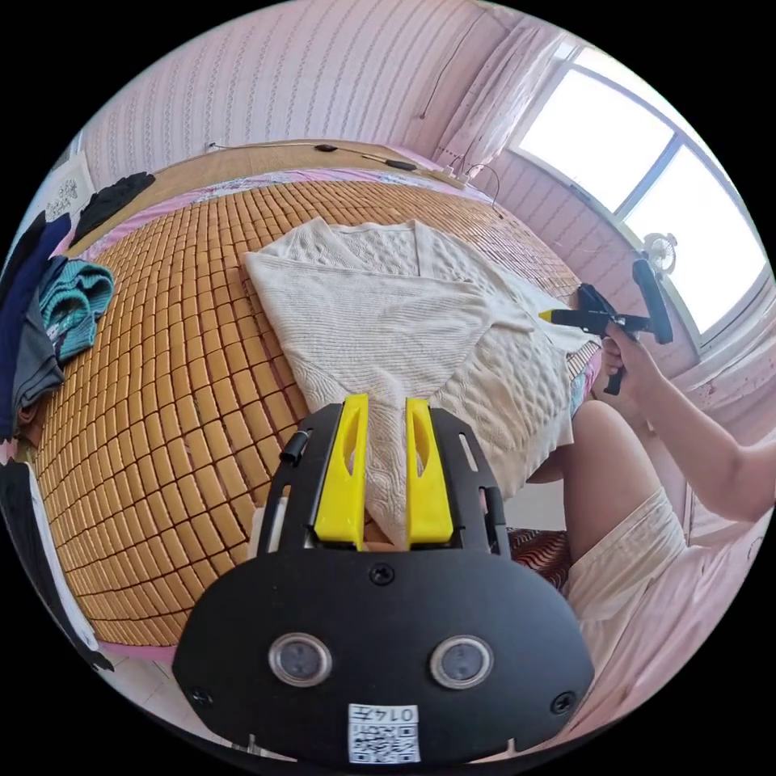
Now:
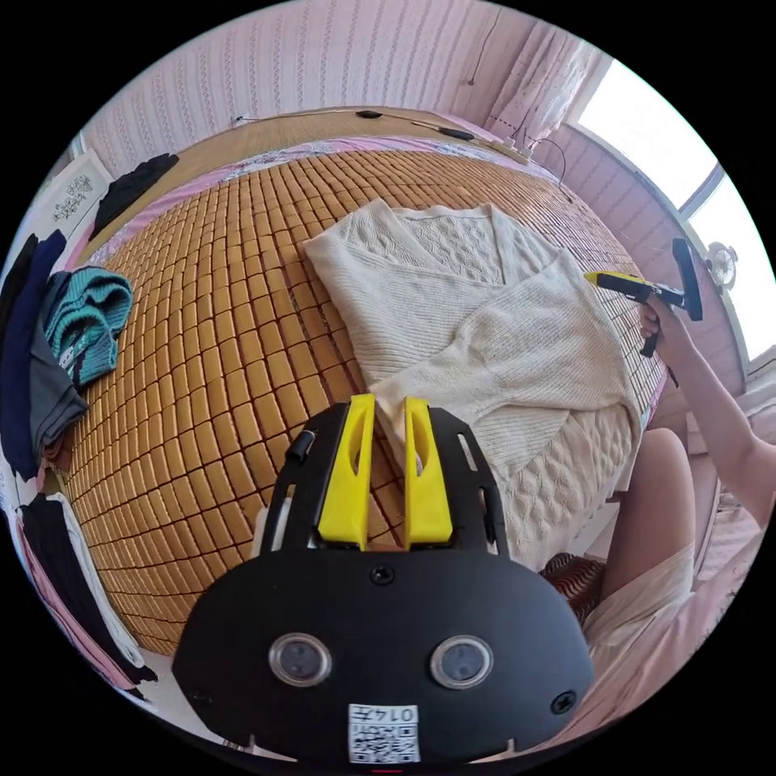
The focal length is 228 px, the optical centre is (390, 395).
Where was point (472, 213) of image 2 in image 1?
[397, 227]
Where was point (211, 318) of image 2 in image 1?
[179, 302]
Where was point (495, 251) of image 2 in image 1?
[414, 253]
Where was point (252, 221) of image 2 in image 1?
[218, 235]
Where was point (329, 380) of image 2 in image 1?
[267, 340]
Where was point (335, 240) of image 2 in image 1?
[279, 249]
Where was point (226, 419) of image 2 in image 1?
[184, 372]
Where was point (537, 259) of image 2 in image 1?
[452, 258]
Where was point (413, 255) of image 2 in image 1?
[342, 257]
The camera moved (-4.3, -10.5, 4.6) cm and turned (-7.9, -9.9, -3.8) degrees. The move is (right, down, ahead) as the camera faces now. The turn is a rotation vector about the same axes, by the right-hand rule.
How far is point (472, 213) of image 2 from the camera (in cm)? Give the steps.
Match in image 1: (397, 227)
Lens distortion: too large to triangulate
Depth ≈ 36.5 cm
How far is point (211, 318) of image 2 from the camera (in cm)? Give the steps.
Match in image 1: (179, 302)
Lens distortion: too large to triangulate
Depth ≈ 23.6 cm
